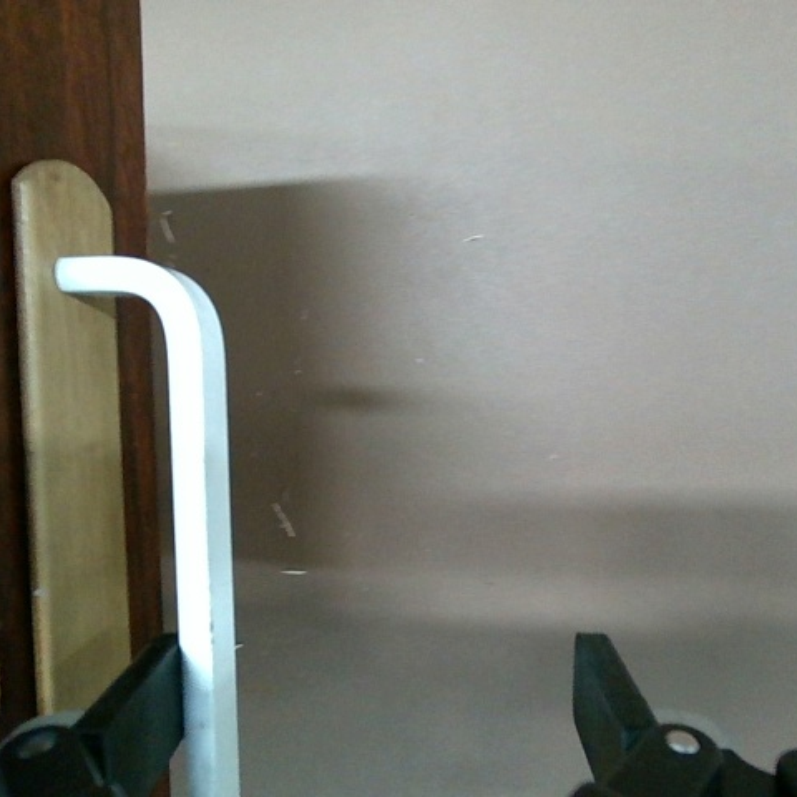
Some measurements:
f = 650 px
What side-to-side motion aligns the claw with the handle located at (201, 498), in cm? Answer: left 3.6 centimetres
